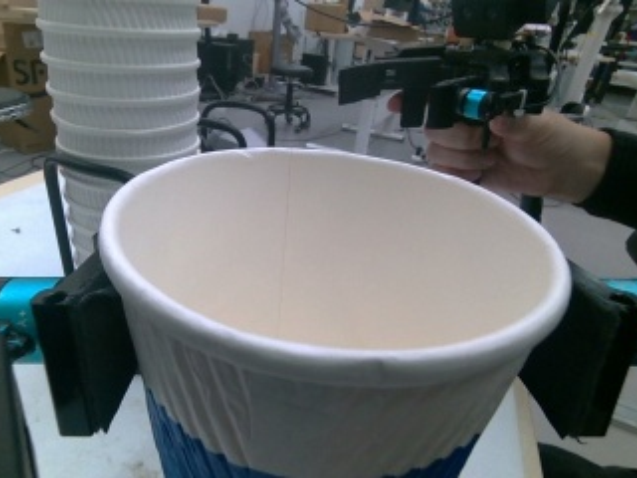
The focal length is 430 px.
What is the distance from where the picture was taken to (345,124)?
3.58 metres

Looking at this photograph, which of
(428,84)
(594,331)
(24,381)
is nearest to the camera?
(594,331)

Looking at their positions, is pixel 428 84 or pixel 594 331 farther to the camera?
pixel 428 84

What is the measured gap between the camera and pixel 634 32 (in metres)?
3.68

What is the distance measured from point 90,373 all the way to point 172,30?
0.579 feet

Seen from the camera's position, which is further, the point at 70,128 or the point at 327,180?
the point at 70,128

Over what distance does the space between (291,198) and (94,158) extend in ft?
0.50

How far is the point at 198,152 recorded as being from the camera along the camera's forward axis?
0.24 meters

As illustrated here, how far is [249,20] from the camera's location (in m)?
4.04

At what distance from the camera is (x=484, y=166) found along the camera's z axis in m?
0.33

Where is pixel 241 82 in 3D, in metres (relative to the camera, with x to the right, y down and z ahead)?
(-0.742, -1.499, 4.086)

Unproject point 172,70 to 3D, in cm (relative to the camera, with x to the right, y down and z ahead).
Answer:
(-7.1, -8.1, 20.2)

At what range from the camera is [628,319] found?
0.07 m

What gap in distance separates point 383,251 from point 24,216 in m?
0.44

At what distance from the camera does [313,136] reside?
318.0 cm

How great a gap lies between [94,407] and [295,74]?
10.957ft

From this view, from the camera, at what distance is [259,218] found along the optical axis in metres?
0.10
